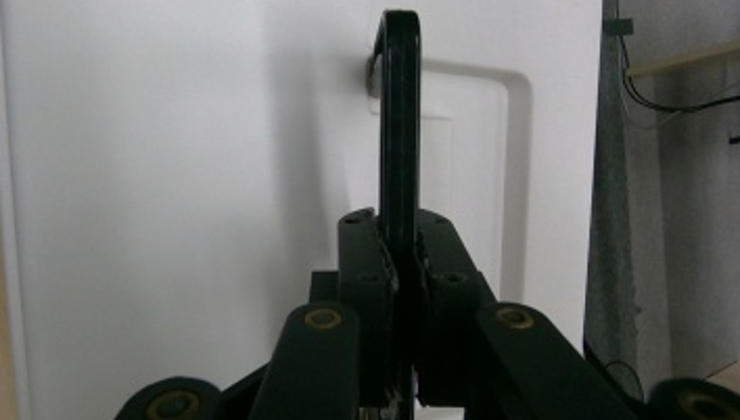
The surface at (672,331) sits 59.9 inches from the camera.
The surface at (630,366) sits 56.4 inches from the camera.
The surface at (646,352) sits 57.9 inches from the camera.
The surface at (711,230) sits 62.1 inches from the camera.
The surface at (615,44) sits 52.2 inches from the camera.
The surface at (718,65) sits 60.7 inches from the camera.
